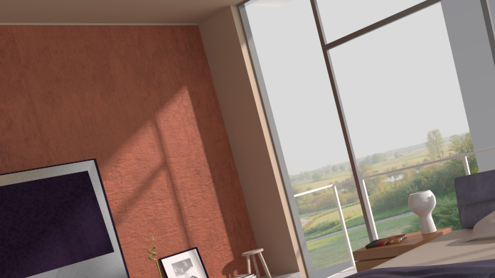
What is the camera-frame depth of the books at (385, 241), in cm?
519.0
